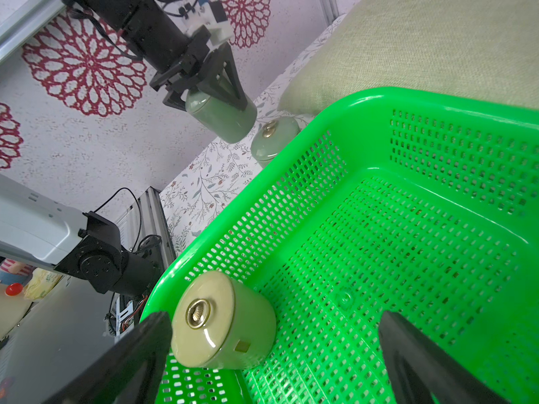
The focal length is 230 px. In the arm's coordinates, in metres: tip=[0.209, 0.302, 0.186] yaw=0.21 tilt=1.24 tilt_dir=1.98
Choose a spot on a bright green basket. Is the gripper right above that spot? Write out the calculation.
Bright green basket: at (424, 208)
Spot straight below the gripper: (367, 373)
Error right in the picture ≈ 0.100 m
Error up in the picture ≈ 0.140 m
Picture right, in the arm's axes = (cos(yaw), sin(yaw)) = (cos(0.21), sin(0.21)) = (0.978, 0.208)
Picture up, in the arm's axes = (-sin(yaw), cos(yaw)) = (-0.208, 0.978)
Move = error right * picture right + error up * picture up = 0.100 * (0.978, 0.208) + 0.140 * (-0.208, 0.978) = (0.069, 0.158) m
Target = tip + move = (0.209, 0.302) + (0.069, 0.158) = (0.278, 0.460) m
Distance to move = sqrt(0.069^2 + 0.158^2) = 0.172 m
Lined up (within 0.02 m)? 0.172 >= 0.02, so no
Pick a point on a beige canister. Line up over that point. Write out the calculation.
Beige canister: at (224, 317)
Spot straight below the gripper: (367, 373)
Error right in the picture ≈ -0.095 m
Error up in the picture ≈ 0.034 m
Picture right, in the arm's axes = (cos(yaw), sin(yaw)) = (cos(0.21), sin(0.21)) = (0.978, 0.208)
Picture up, in the arm's axes = (-sin(yaw), cos(yaw)) = (-0.208, 0.978)
Move = error right * picture right + error up * picture up = -0.095 * (0.978, 0.208) + 0.034 * (-0.208, 0.978) = (-0.100, 0.013) m
Target = tip + move = (0.209, 0.302) + (-0.100, 0.013) = (0.109, 0.315) m
Distance to move = sqrt((-0.100)^2 + 0.013^2) = 0.101 m
Lined up before the move (within 0.02 m)? 0.101 >= 0.02, so no
